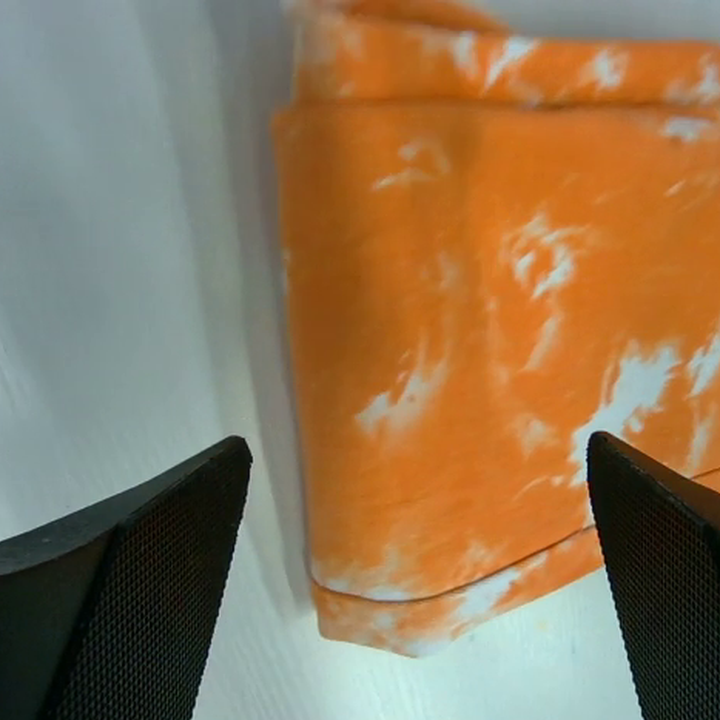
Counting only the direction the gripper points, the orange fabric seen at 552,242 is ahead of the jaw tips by 4 in.
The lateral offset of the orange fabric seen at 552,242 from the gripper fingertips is 2 in right.
